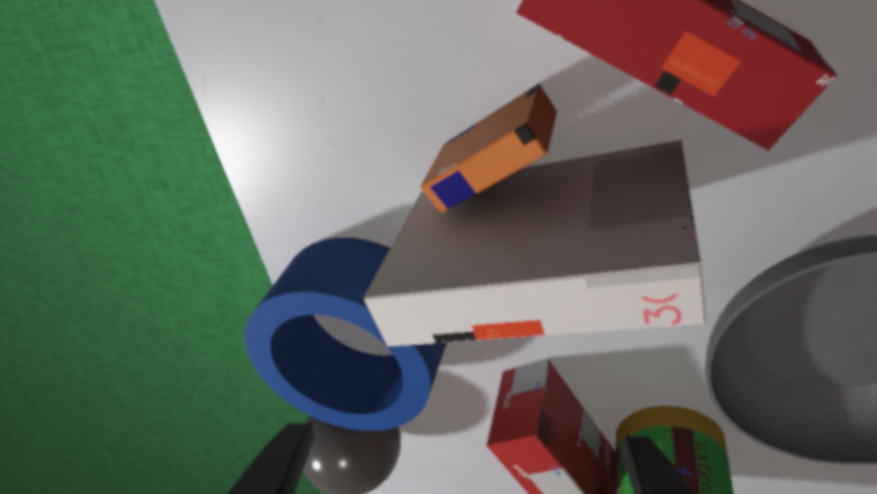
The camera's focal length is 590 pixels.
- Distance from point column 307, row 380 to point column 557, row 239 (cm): 20
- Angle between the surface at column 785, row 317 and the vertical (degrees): 90
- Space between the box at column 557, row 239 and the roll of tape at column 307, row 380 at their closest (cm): 3
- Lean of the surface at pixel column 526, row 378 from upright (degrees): 0
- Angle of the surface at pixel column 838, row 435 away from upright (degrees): 25
